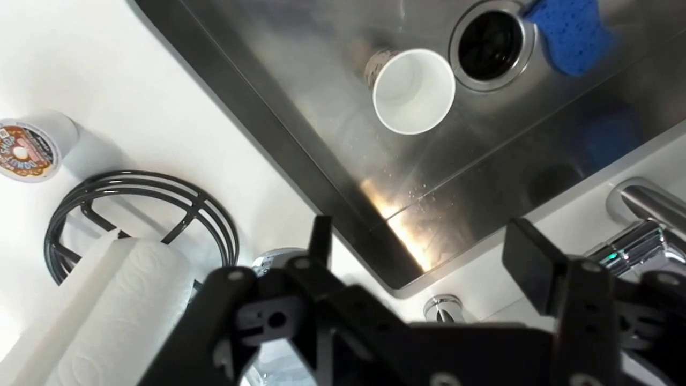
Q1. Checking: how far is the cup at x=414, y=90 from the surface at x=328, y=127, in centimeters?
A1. 12.3 centimeters

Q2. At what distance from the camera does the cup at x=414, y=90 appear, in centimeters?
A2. 48.8 centimeters

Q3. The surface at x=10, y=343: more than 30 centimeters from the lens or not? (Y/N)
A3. Y

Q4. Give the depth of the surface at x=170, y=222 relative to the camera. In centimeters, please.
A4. 37.9 centimeters

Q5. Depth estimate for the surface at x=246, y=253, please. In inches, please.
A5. 16.0 inches

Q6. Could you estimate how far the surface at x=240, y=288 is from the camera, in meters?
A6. 0.106 meters

